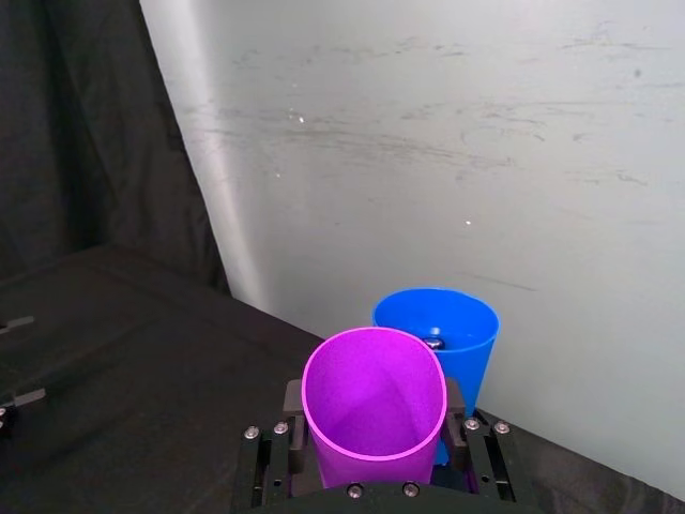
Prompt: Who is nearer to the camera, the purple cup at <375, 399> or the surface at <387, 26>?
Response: The purple cup at <375, 399>

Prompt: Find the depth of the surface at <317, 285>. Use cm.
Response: ~94.1 centimetres

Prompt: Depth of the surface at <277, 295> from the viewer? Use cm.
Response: ~105.7 centimetres

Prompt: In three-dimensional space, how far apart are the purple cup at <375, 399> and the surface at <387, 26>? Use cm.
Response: ~56.7 centimetres

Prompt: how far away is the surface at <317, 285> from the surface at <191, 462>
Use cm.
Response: ~59.8 centimetres

